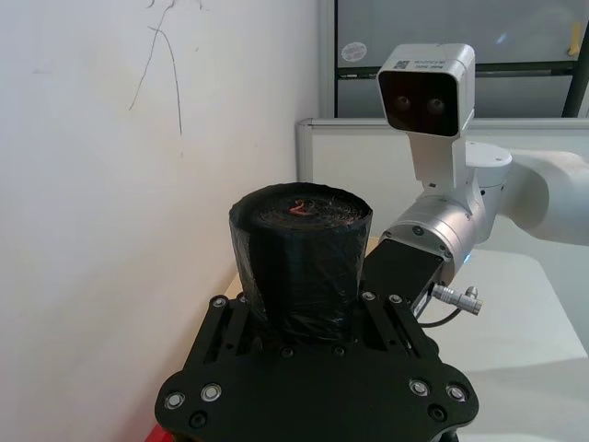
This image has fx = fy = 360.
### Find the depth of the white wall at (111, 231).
~13.1 inches.

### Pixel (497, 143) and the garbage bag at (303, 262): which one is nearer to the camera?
The garbage bag at (303, 262).

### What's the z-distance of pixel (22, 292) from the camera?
~9.9 inches.

